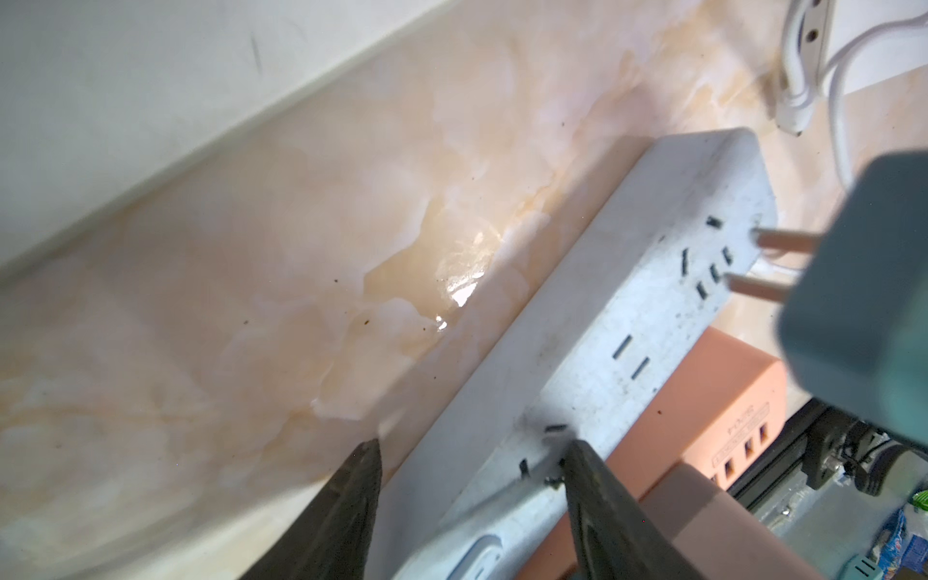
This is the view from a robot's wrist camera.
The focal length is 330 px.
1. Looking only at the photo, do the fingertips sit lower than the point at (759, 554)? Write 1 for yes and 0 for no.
0
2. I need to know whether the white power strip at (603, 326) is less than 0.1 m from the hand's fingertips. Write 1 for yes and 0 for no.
1
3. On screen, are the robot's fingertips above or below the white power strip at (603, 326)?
below
